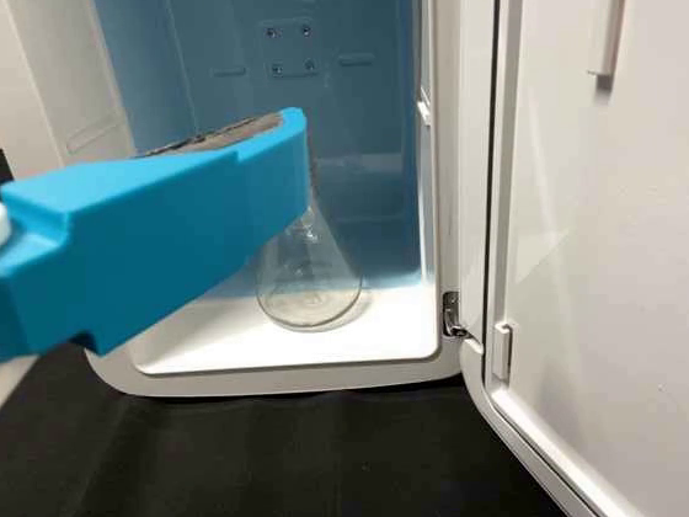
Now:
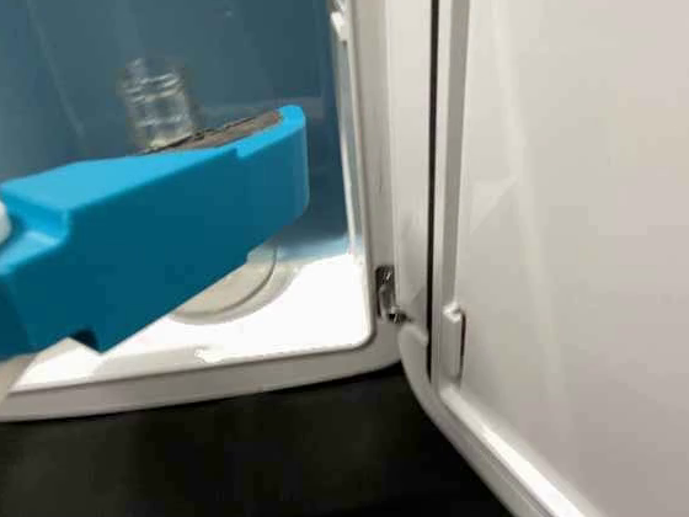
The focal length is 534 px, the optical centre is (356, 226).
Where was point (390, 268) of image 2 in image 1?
[455, 294]
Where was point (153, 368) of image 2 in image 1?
[265, 363]
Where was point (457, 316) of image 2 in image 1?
[505, 329]
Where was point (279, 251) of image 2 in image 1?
[364, 281]
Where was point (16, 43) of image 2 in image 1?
[175, 113]
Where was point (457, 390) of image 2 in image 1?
[505, 392]
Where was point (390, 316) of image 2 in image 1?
[454, 331]
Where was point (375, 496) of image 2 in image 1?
[437, 475]
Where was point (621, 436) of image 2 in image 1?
[623, 414]
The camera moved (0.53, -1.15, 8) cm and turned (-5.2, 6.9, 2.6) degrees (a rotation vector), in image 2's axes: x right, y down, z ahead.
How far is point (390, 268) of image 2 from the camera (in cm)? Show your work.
In image 1: (455, 294)
Lens distortion: small
Corrected for the turn = (455, 294) rotated by (5.2, -6.9, -2.6) degrees = (391, 241)
Shift in y = 241 - 268 = -27 px
Pixels from centre = 241 - 226 = 15 px
Depth = (focal length * move down - pixels from centre * move ahead) / shift = (534 * (-1.15) - 15 * 8) / (-27) = (-614.1 - 120) / (-27) = -734.1 / (-27) = 27.2 cm
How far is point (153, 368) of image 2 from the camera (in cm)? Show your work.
In image 1: (265, 363)
Lens distortion: small
Corrected for the turn = (265, 363) rotated by (5.2, -6.9, -2.6) degrees = (205, 321)
Shift in x = 205 - 153 = 52 px
Pixels from centre = 205 - 356 = -151 px
Depth = (focal length * move right - pixels from centre * move ahead) / shift = (534 * 0.53 - (-151) * 8) / 52 = (283.02 - (-1208)) / 52 = 1491.02 / 52 = 28.7 cm
